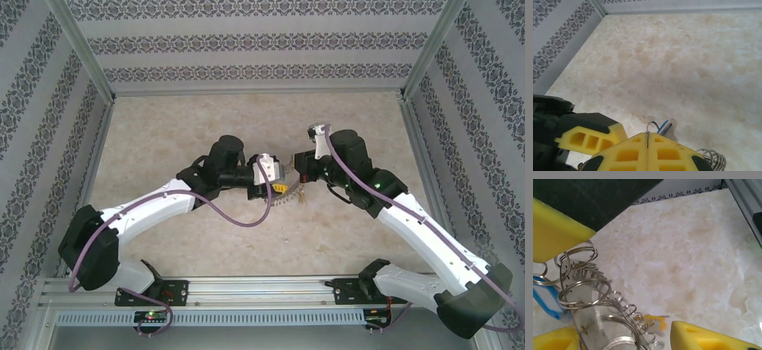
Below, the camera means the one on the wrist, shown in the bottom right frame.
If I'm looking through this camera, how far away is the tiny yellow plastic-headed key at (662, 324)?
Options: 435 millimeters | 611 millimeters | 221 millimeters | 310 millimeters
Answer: 310 millimeters
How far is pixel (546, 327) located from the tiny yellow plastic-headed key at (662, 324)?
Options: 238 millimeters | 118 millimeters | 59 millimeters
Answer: 238 millimeters
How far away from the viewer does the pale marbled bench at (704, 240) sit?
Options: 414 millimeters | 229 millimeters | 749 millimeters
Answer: 414 millimeters
